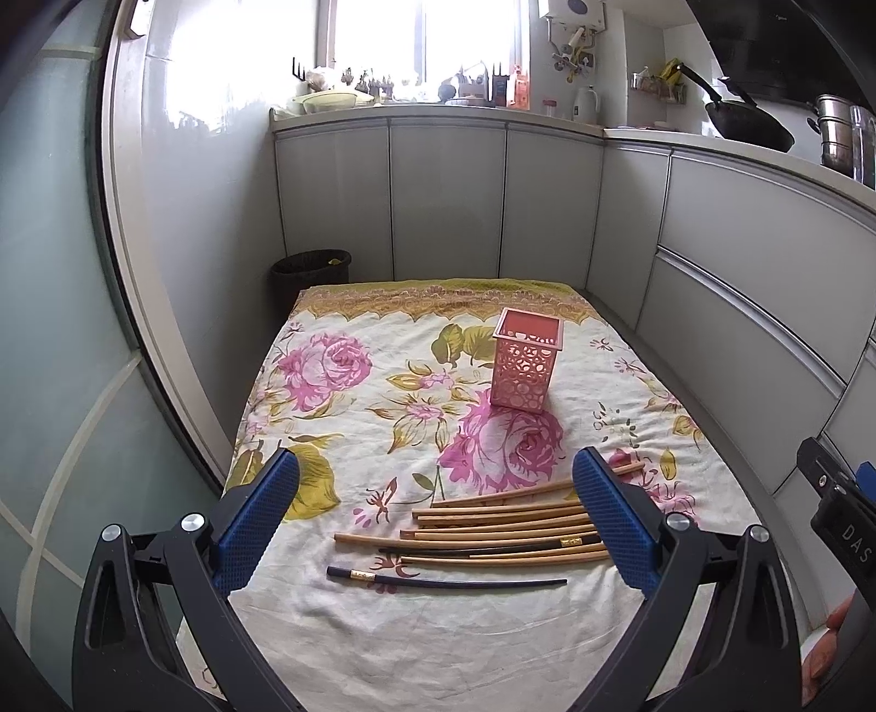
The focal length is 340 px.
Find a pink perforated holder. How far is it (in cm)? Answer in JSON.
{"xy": [515, 354], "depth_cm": 36.8}
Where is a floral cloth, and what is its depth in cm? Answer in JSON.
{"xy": [372, 382], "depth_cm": 44.9}
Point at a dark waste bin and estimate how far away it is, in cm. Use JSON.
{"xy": [317, 260], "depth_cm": 108.3}
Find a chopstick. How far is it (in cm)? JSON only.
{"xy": [588, 555], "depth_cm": 23.9}
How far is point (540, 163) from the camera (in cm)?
103.4
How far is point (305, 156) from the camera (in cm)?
92.9
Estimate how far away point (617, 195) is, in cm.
100.0
